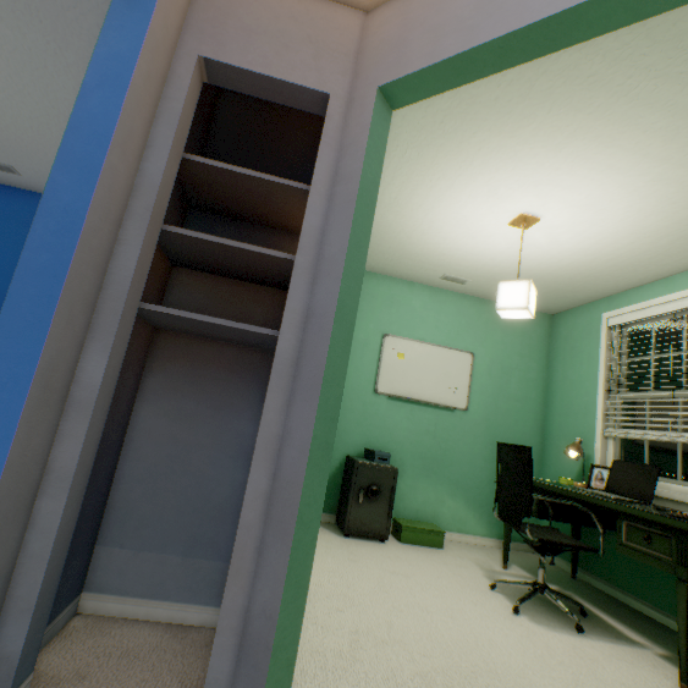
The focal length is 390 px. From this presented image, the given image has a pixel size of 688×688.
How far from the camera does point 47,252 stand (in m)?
1.00

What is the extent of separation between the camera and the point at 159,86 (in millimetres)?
1301

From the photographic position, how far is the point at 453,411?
405cm

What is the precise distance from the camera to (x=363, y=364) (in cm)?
395

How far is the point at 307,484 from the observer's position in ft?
3.78

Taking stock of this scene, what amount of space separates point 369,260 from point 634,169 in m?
2.17

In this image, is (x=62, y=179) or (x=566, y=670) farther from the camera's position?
(x=566, y=670)

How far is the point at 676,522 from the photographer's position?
1994mm

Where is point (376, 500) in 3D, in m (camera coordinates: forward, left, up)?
(3.34, -0.28, -1.33)

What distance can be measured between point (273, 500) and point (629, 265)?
3.30 metres

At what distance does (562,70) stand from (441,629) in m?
2.64

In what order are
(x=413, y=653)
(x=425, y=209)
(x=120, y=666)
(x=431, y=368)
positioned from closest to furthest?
1. (x=120, y=666)
2. (x=413, y=653)
3. (x=425, y=209)
4. (x=431, y=368)

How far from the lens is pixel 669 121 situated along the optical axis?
1.81 metres

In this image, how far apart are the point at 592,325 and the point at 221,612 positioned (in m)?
3.98

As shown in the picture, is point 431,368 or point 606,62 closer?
point 606,62

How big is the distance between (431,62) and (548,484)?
2788 millimetres

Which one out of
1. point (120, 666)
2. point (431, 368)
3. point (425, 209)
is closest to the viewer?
point (120, 666)

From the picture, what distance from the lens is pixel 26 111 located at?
8.15 feet

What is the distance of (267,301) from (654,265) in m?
3.01

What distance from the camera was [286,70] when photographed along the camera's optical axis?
1.44 meters

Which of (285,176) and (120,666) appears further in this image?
(285,176)

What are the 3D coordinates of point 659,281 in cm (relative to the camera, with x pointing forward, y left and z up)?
(324, -256, 51)

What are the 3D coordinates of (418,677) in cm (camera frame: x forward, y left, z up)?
(156, -29, -133)
